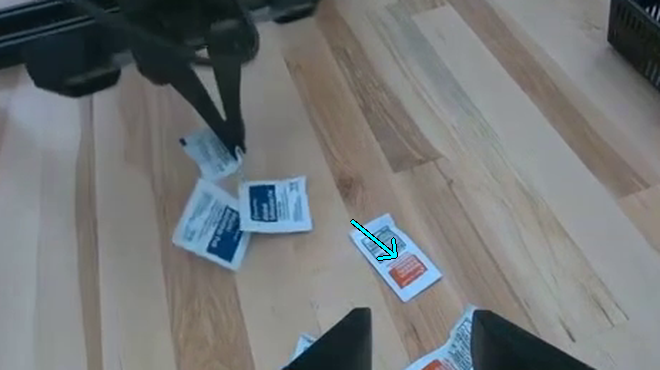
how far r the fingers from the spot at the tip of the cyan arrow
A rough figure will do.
20 cm.
